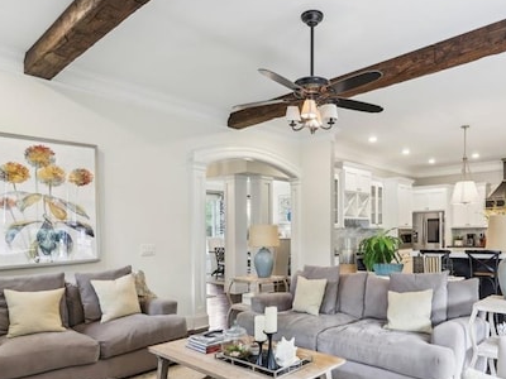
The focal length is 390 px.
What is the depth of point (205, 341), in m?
2.965
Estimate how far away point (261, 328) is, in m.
2.570
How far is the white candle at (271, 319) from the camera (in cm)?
248.2
